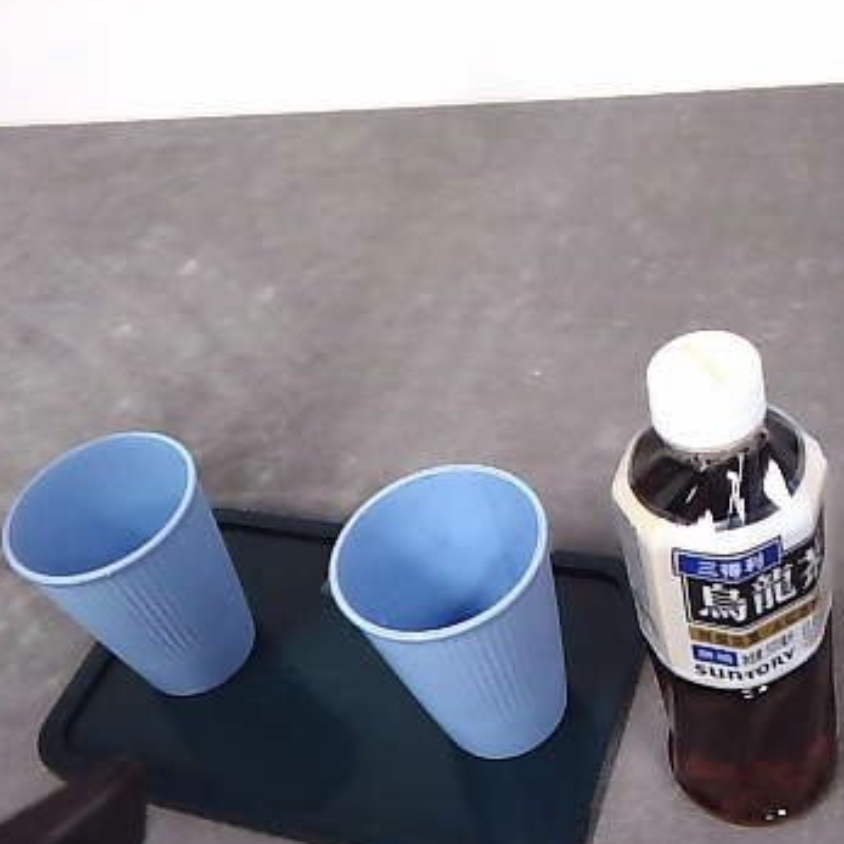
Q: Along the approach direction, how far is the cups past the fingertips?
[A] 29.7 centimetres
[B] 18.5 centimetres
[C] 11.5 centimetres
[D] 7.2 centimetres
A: [A] 29.7 centimetres
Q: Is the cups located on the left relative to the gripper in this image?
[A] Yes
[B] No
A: [A] Yes
